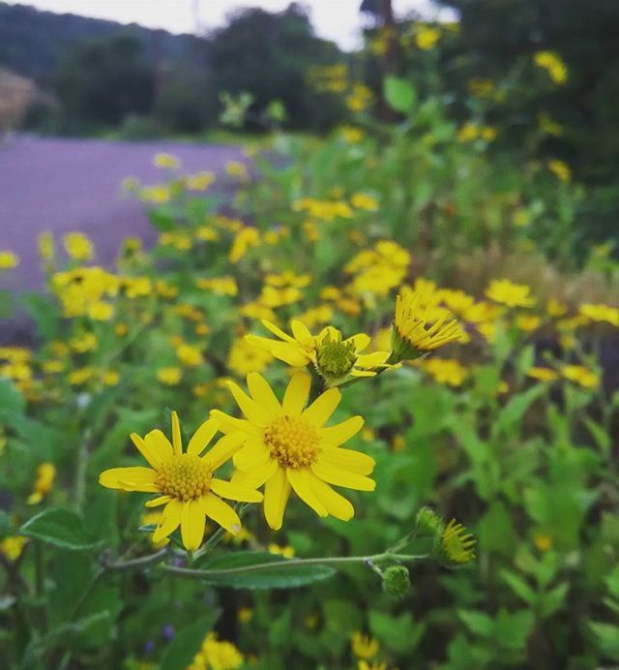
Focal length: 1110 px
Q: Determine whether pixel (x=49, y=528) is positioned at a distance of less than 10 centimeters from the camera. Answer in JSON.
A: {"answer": false}
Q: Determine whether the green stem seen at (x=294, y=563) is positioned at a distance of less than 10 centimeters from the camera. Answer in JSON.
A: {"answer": false}
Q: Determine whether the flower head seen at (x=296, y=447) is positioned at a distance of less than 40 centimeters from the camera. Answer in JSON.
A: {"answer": true}
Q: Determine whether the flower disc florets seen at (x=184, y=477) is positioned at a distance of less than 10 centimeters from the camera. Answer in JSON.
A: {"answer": false}
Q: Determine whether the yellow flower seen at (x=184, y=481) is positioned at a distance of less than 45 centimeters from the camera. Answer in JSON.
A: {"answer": true}
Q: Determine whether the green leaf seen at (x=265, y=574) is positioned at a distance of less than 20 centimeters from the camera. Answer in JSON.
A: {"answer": false}
